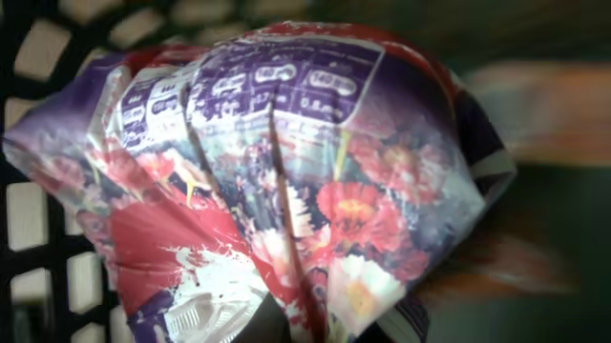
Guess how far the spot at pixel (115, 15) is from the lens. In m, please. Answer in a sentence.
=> The camera sees the spot at pixel (115, 15) at a depth of 0.127 metres.
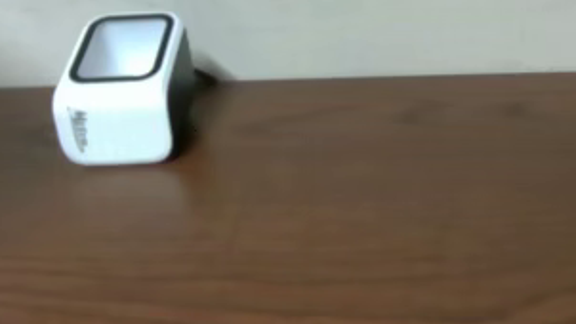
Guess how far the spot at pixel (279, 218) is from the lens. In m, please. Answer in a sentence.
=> The camera sees the spot at pixel (279, 218) at a depth of 0.426 metres.
